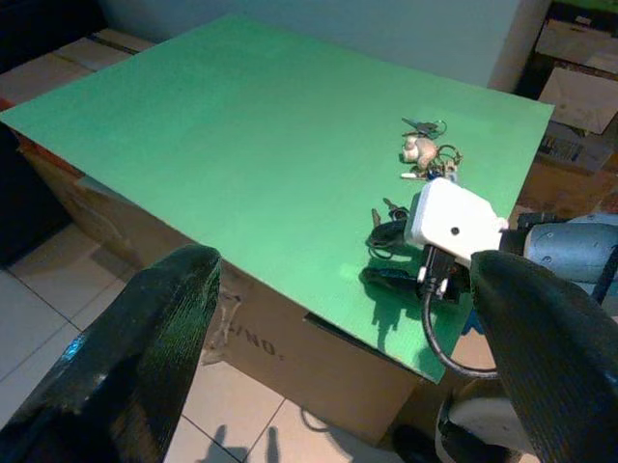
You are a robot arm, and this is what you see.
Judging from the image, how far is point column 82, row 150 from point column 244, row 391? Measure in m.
It comes to 0.566 m.
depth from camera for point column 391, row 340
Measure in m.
The camera is 0.322 m from point column 391, row 340.
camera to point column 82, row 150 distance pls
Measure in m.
Point column 82, row 150 sits about 0.449 m away.
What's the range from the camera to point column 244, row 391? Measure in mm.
It's 808 mm away.
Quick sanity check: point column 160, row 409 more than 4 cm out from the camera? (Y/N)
Y
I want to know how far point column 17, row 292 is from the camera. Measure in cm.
Maybe 89.2 cm.
